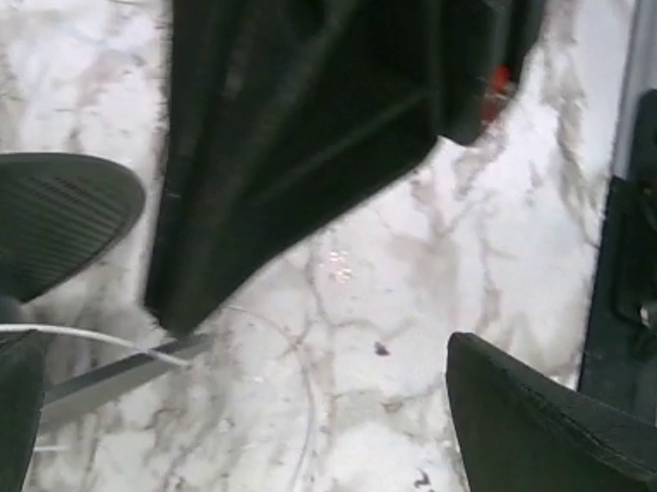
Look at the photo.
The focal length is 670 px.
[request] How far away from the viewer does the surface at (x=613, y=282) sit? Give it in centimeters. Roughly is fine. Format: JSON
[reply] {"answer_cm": 49}
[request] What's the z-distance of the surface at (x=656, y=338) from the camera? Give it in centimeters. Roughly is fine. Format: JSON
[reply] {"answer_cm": 48}
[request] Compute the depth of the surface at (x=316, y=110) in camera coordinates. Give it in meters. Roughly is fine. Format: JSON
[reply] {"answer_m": 0.14}
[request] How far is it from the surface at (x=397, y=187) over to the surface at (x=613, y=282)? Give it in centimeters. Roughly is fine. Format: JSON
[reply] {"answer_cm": 17}
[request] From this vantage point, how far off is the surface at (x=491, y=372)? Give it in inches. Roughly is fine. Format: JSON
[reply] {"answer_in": 5}
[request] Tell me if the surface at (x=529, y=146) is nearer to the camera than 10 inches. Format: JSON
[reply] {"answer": false}
